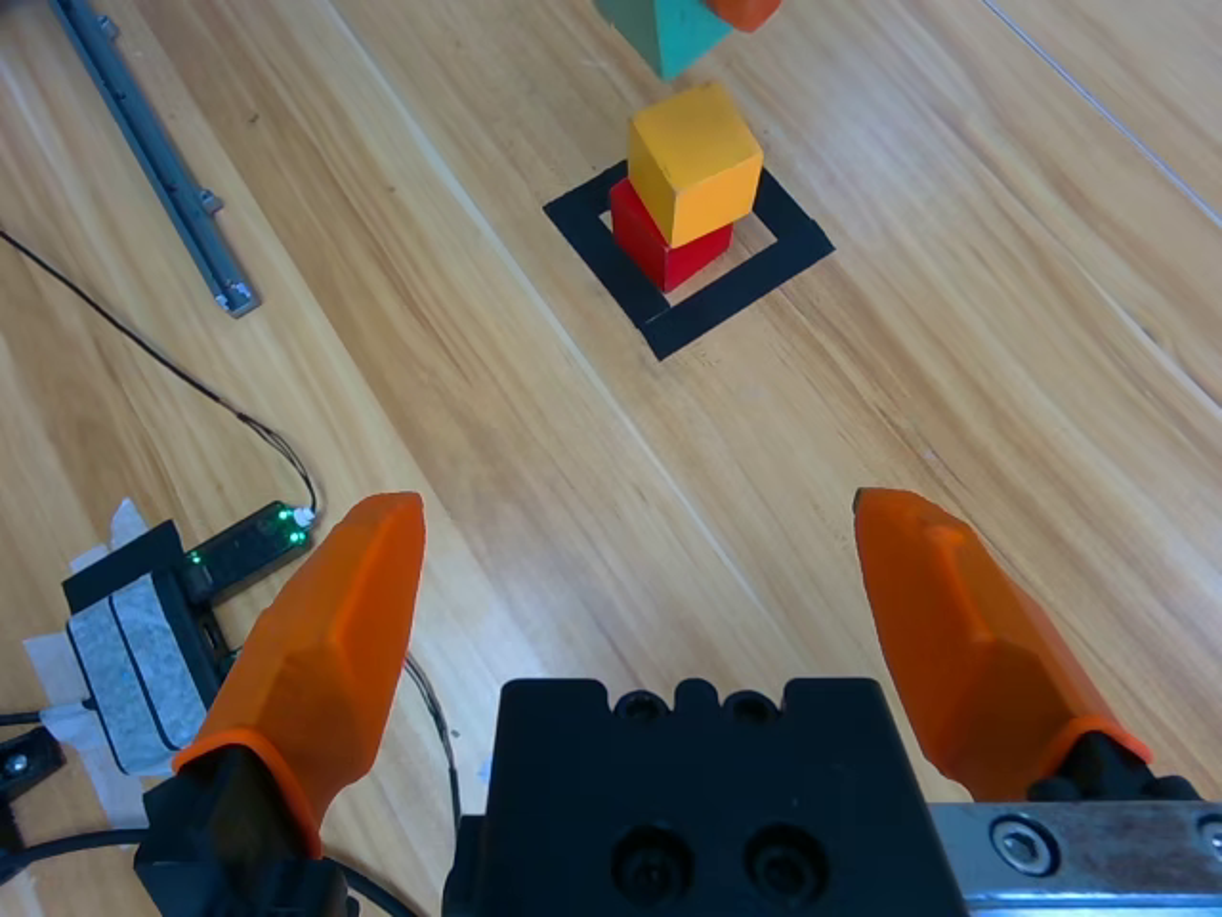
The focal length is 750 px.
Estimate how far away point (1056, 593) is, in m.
0.312
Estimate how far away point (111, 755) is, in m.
0.317
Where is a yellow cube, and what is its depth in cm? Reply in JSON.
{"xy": [697, 161], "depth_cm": 28.3}
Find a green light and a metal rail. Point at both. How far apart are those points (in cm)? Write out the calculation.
Green light: at (251, 545), depth ≈ 32.4 cm
Metal rail: at (159, 161), depth ≈ 37.7 cm
Gap in the image plane ≈ 20.4 cm
Depth gap = 37.7 - 32.4 = 5.3 cm
Straight-line distance = sqrt(gap in the image plane^2 + depth gap^2) = sqrt(20.4^2 + 5.3^2) = 21.1 cm
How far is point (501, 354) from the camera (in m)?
0.354
